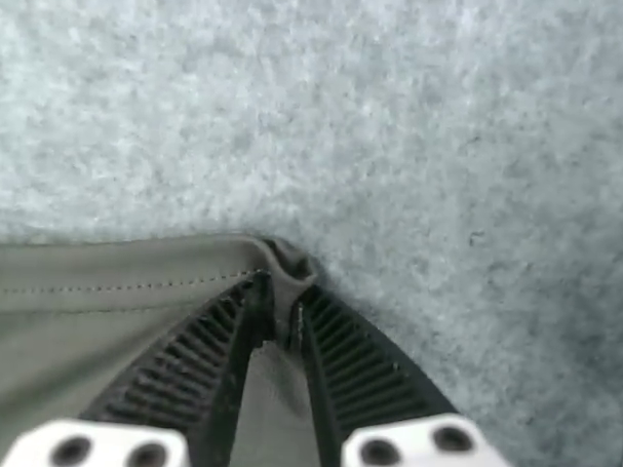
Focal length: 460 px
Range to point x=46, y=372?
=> About 12.5 centimeters.
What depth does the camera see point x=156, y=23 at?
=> About 9.9 centimeters.
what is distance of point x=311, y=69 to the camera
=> About 10.0 centimeters.
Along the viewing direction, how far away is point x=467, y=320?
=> About 11.7 centimeters.
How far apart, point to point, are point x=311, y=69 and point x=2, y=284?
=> About 9.4 centimeters.
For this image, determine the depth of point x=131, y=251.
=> About 11.4 centimeters.
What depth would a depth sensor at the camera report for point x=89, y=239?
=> About 11.5 centimeters.
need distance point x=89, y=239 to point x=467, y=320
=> About 9.6 centimeters.
